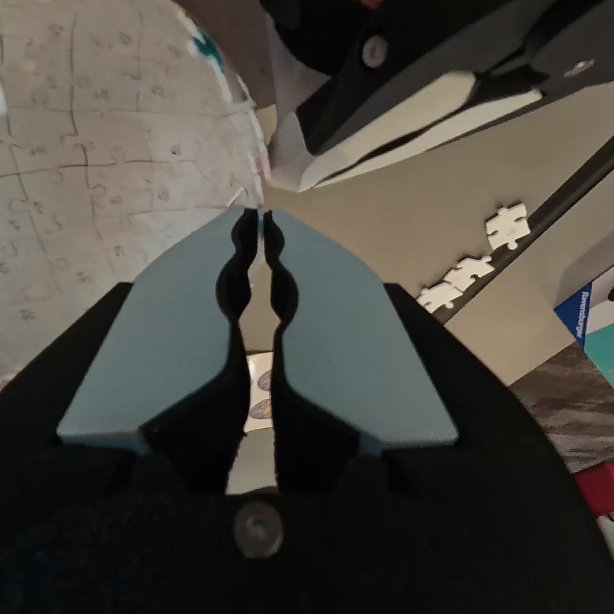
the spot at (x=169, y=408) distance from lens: 68mm
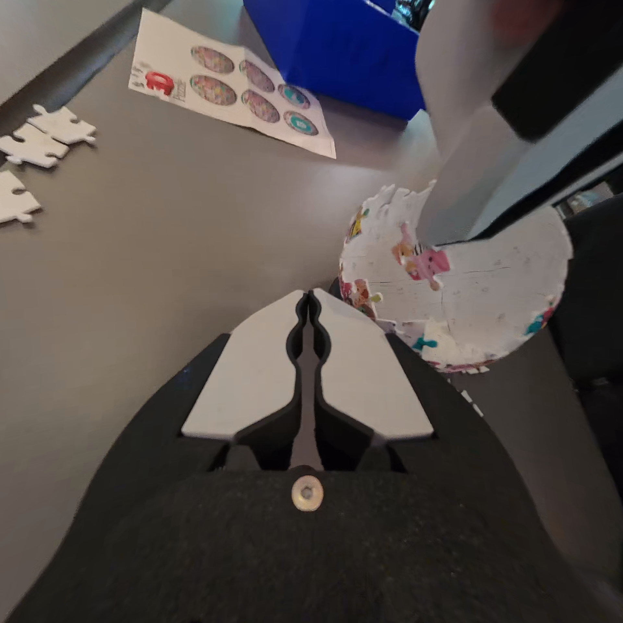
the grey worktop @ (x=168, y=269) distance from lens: 172mm
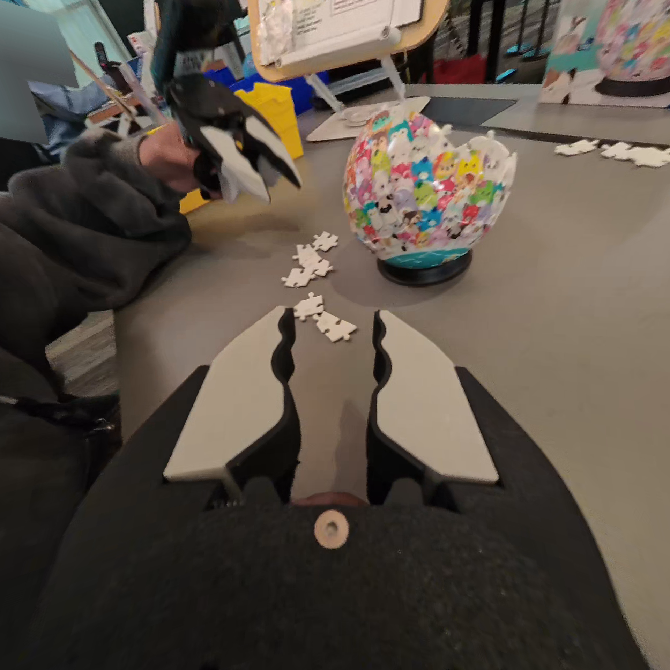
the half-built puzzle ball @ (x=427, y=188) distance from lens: 181mm
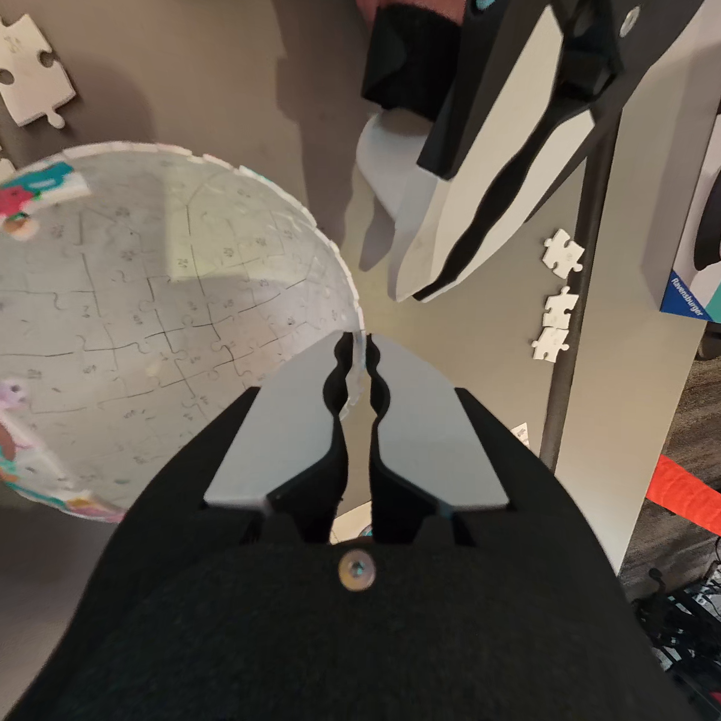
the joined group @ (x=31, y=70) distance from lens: 128mm
